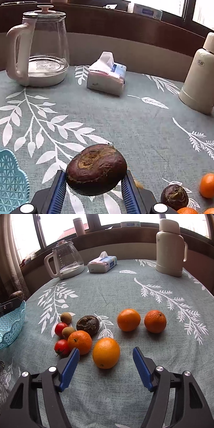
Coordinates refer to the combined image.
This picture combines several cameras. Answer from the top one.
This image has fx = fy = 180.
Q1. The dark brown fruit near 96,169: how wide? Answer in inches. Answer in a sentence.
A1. The span of the dark brown fruit near 96,169 from edge to edge is 1.5 inches.

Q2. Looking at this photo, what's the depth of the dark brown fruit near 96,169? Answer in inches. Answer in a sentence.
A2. Relative to the camera, the dark brown fruit near 96,169 sits at a depth of 4.1 inches.

